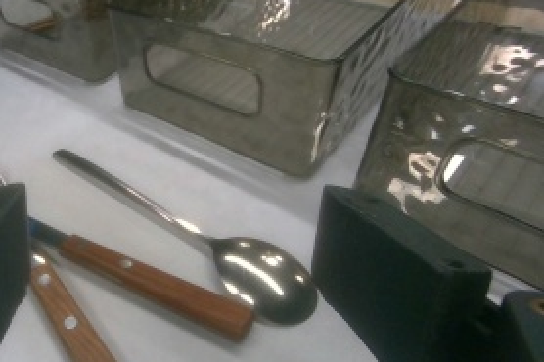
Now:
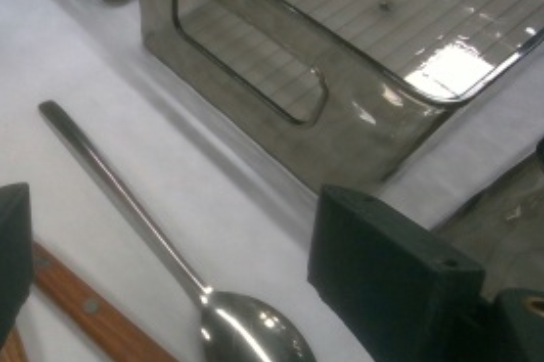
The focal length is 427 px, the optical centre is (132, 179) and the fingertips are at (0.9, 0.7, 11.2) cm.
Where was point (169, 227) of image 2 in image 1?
[173, 210]
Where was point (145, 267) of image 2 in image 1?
[161, 239]
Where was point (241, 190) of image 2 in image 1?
[222, 180]
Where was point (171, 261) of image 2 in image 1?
[179, 231]
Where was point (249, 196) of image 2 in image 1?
[229, 182]
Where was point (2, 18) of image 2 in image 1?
[11, 105]
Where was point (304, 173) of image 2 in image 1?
[266, 157]
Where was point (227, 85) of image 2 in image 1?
[195, 110]
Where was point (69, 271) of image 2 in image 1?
[103, 246]
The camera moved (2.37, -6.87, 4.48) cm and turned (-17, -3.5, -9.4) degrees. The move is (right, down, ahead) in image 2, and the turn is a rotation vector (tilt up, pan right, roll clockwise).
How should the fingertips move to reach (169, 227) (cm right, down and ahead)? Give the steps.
Match in image 1: (173, 210)
Lens distortion: small
Corrected for the turn = (173, 210) rotated by (17, 3.5, 9.4) degrees = (206, 91)
Shift in y = 91 - 227 = -136 px
Pixels from centre = 91 - 179 = -88 px
Depth = (focal length * move down - pixels from centre * move ahead) / shift = (427 * (-6.87) - (-88) * 4.48) / (-136) = (-2933.49 - (-394.24)) / (-136) = -2539.25 / (-136) = 18.7 cm
Right of the camera = (x - centre x) * depth / focal length = (169 - 132) * 18.7 / 427 = 1.6 cm
Down from the camera = (y - centre y) * depth / focal length = (227 - 179) * 18.7 / 427 = 2.1 cm
Offset = (right, down, depth) - fingertips = (1.6, 2.1, 18.7) - (0.9, 0.7, 11.2) = (0.7, 1.4, 7.5) cm
Between the fingers? no
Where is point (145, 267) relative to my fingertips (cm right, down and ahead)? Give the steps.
Match in image 1: (161, 239)
Lens distortion: small
Corrected for the turn = (161, 239) rotated by (17, 3.5, 9.4) degrees = (188, 118)
Shift in y = 118 - 267 = -149 px
Pixels from centre = 118 - 179 = -61 px
Depth = (focal length * move down - pixels from centre * move ahead) / shift = (427 * (-6.87) - (-61) * 4.48) / (-149) = (-2933.49 - (-273.28)) / (-149) = -2660.21 / (-149) = 17.9 cm
Right of the camera = (x - centre x) * depth / focal length = (145 - 132) * 17.9 / 427 = 0.5 cm
Down from the camera = (y - centre y) * depth / focal length = (267 - 179) * 17.9 / 427 = 3.7 cm
Offset = (right, down, depth) - fingertips = (0.5, 3.7, 17.9) - (0.9, 0.7, 11.2) = (-0.4, 3.0, 6.7) cm
Between the fingers? no
